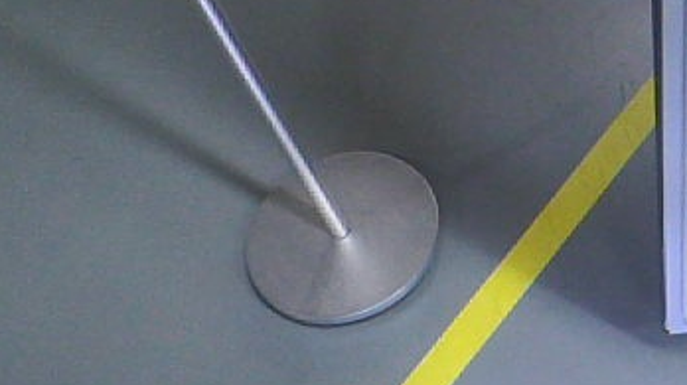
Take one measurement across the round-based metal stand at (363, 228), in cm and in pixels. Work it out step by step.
True size ≈ 27.2 cm
Edge pixels: (259, 295), (429, 187)
Size in the image = sqrt((429 - 259)^2 + (295 - 187)^2) = 201 px
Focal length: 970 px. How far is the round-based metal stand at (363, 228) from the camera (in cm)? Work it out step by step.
Depth = focal length * true size / size in the image = 970 * 27.2 / 201 = 131.3 cm
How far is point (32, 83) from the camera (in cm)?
168.2
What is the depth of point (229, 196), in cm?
144.7
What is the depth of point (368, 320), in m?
1.278
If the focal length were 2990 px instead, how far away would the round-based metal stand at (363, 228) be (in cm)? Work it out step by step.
Depth = focal length * true size / size in the image = 2990 * 27.2 / 201 = 404.6 cm
